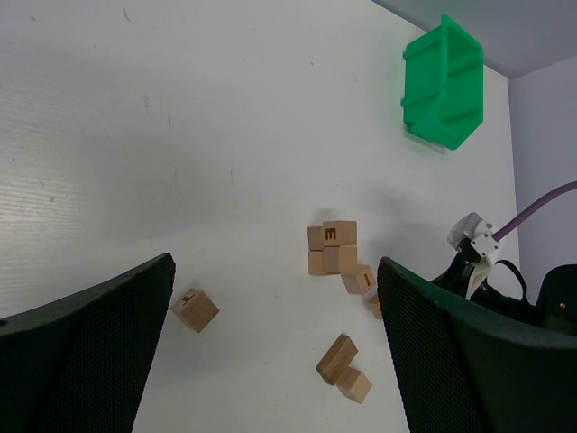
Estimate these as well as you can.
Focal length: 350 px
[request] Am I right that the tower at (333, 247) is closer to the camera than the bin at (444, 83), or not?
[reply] yes
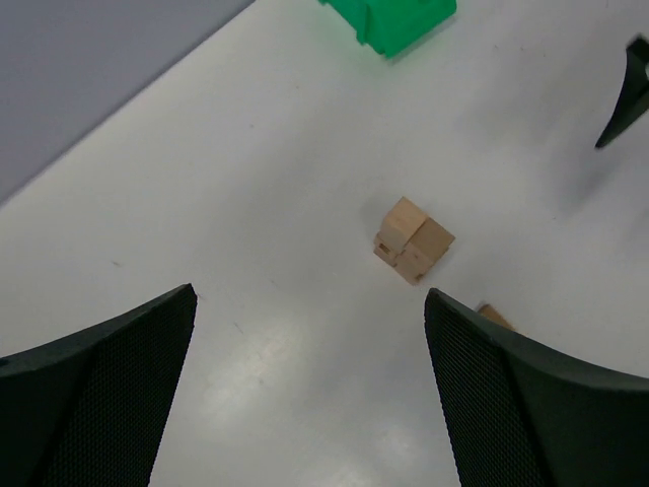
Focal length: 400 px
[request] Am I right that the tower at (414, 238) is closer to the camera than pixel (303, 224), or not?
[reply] yes
